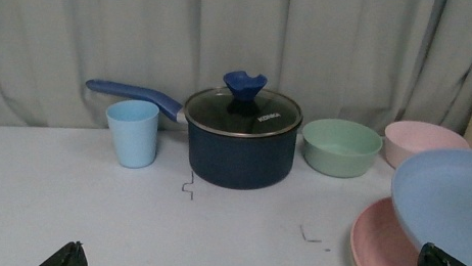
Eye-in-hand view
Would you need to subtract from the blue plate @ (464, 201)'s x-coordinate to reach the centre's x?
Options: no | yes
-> yes
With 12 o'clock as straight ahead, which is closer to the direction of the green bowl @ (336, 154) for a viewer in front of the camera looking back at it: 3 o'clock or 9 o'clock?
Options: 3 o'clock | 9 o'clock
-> 9 o'clock
